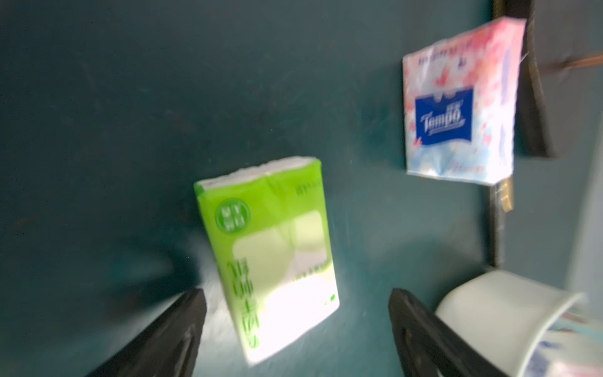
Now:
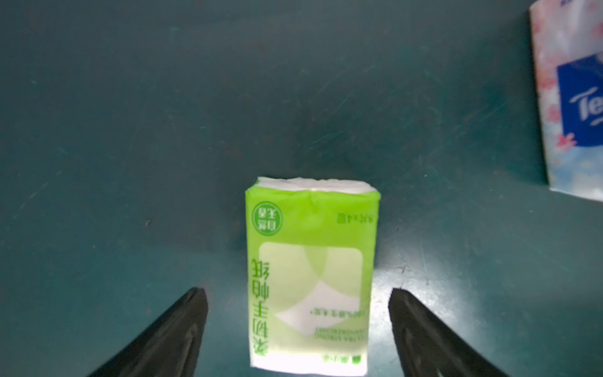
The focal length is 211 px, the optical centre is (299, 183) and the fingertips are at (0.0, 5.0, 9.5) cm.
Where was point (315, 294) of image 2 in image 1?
[293, 263]
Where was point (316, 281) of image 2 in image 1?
[292, 252]
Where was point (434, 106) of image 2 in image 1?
[357, 110]
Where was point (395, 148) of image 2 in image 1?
[333, 138]
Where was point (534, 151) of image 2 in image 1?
[401, 148]
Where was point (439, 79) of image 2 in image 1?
[360, 91]
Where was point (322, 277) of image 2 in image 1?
[296, 246]
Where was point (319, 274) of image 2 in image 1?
[293, 245]
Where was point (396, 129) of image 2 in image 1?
[334, 123]
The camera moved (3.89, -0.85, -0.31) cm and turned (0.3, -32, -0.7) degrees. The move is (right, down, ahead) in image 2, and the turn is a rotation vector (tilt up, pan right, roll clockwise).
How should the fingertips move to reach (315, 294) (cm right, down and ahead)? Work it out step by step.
Same point in image 1: (293, 263)
Lens distortion: small
Without the rotation = (293, 263) rotated by (-0.3, 32, 0.7) degrees = (422, 278)
Disparity in x = 422 - 315 = 107 px
Pixels from centre = 422 - 299 = 123 px
Depth = (focal length * move right - pixels from centre * move ahead) / disparity = (211 * 3.89 - 123 * (-0.31)) / 107 = (820.79 - (-38.13)) / 107 = 858.92 / 107 = 8.0 cm
Right of the camera: about 0.6 cm
Down from the camera: about 3.9 cm
From the fingertips = (right, down, depth) - fingertips = (0.6, 3.9, 8.0) - (0.0, 5.0, 9.5) = (0.6, -1.1, -1.5) cm
Between the fingers? maybe
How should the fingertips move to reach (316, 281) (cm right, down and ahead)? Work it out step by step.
Same point in image 1: (292, 252)
Lens distortion: small
Without the rotation = (292, 252) rotated by (-0.3, 32, 0.7) degrees = (420, 265)
Disparity in x = 420 - 316 = 104 px
Pixels from centre = 420 - 299 = 121 px
Depth = (focal length * move right - pixels from centre * move ahead) / disparity = (211 * 3.89 - 121 * (-0.31)) / 104 = (820.79 - (-37.51)) / 104 = 858.3 / 104 = 8.3 cm
Right of the camera: about 0.7 cm
Down from the camera: about 3.6 cm
From the fingertips = (right, down, depth) - fingertips = (0.7, 3.6, 8.3) - (0.0, 5.0, 9.5) = (0.7, -1.4, -1.2) cm
Between the fingers? no
